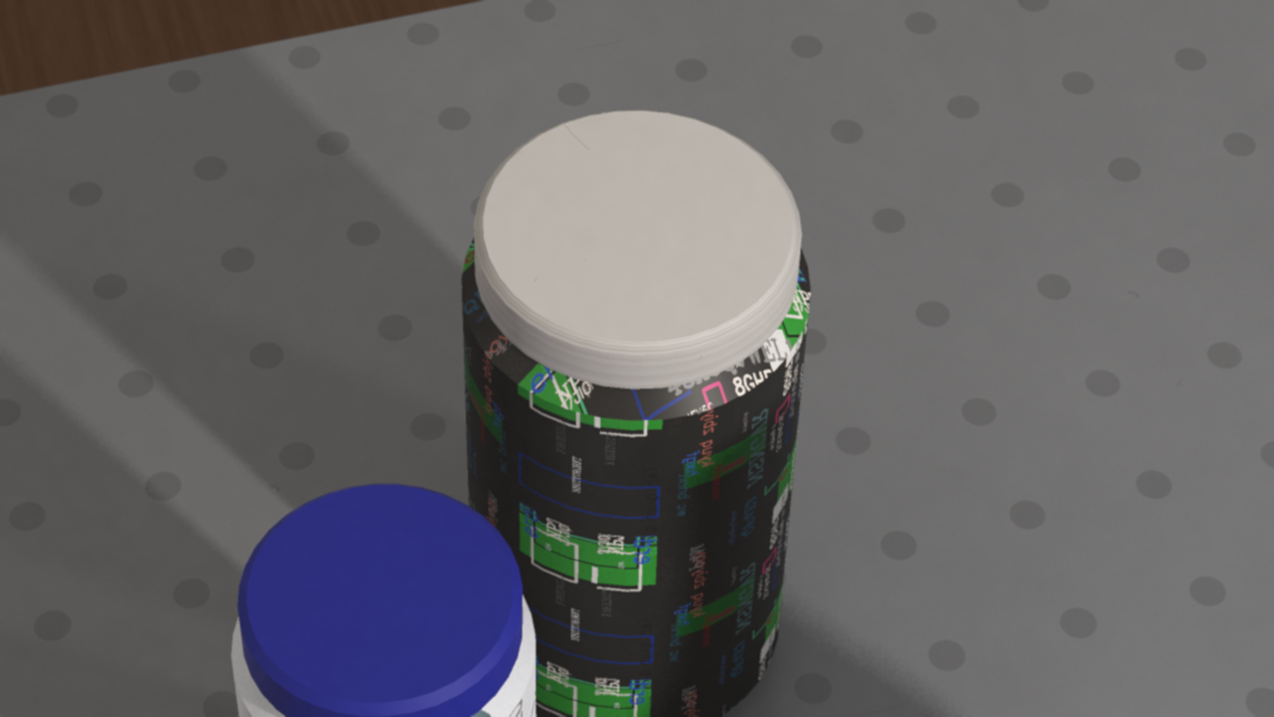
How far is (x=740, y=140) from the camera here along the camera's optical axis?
2.357 feet

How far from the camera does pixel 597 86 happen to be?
939 millimetres

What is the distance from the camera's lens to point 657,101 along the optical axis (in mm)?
935

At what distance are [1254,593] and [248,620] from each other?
284 millimetres

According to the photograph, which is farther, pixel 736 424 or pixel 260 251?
pixel 260 251

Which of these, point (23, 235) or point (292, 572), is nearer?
point (292, 572)

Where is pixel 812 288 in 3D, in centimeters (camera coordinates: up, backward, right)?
(1.9, -89.2, 4.8)

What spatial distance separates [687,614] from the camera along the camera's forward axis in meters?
0.753

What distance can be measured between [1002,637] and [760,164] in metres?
0.167

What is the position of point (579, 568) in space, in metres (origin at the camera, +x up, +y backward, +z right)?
(-0.047, -0.738, -0.013)

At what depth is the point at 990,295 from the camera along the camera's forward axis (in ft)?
2.924

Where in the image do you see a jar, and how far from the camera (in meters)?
(638, 405), 0.693 meters

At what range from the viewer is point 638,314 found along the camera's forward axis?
0.686 metres

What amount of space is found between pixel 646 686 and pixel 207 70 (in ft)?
0.866

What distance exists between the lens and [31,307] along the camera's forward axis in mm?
882

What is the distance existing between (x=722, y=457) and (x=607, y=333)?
0.153ft

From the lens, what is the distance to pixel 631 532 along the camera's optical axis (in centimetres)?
72.4

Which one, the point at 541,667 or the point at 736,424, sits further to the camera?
the point at 541,667
